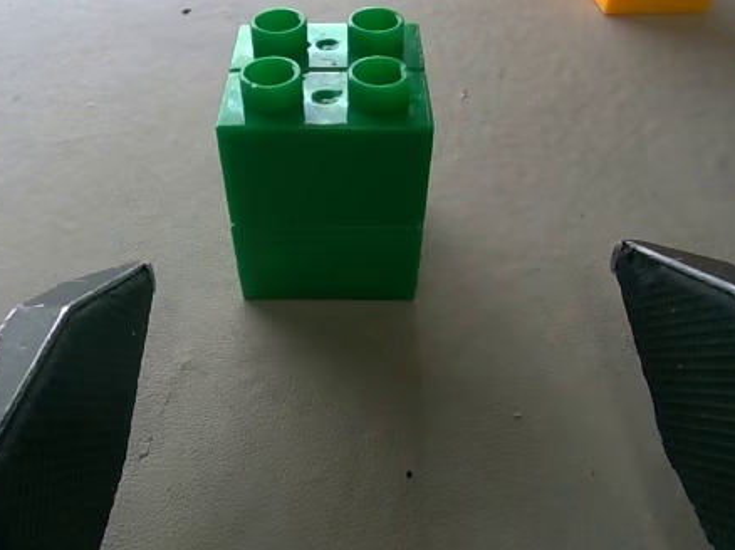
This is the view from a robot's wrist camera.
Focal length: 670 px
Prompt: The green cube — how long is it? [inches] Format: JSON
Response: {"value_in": 2.0}

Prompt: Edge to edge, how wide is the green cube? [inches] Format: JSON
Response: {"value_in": 1.3}

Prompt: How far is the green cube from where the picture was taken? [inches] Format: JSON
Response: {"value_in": 4.0}

